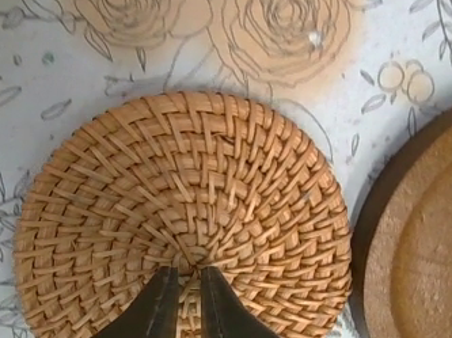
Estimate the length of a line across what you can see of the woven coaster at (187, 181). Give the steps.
Actual size ≈ 9.6 cm
Edge pixels: (31, 324), (331, 168)
Size in pixels = sqrt((331 - 31)^2 + (324 - 168)^2) = 338 px
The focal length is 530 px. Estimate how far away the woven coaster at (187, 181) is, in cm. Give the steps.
Depth = focal length * actual size / size in pixels = 530 * 9.6 / 338 = 15.1 cm
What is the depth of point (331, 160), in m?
0.156
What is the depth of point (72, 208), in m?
0.141
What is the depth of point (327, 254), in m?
0.158
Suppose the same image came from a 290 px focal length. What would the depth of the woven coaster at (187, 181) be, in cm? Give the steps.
Depth = focal length * actual size / size in pixels = 290 * 9.6 / 338 = 8.2 cm
